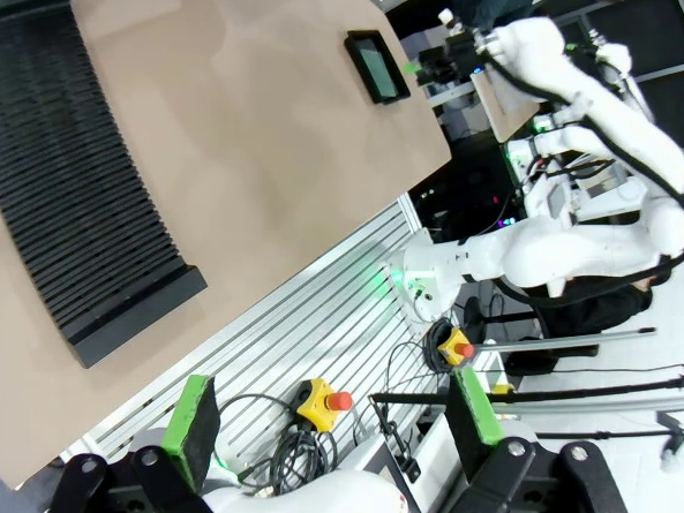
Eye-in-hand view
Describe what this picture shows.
A robot gripper with green-padded fingers is above a workspace with a brown tabletop holding a black slotted rack and a small black-framed rectangular item, with a white robot arm and yellow and red stop buttons nearby.
Could you estimate how far the point at (192, 502) is from the camera, in centimeters? Format: JSON
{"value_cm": 8.0}
please estimate depth for the point at (145, 191)
I need it in centimeters. Format: JSON
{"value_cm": 47.2}
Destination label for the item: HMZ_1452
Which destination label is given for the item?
HMZ_1452
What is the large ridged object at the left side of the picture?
A black slotted rack
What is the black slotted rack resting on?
The black slotted rack is on the brown tabletop.
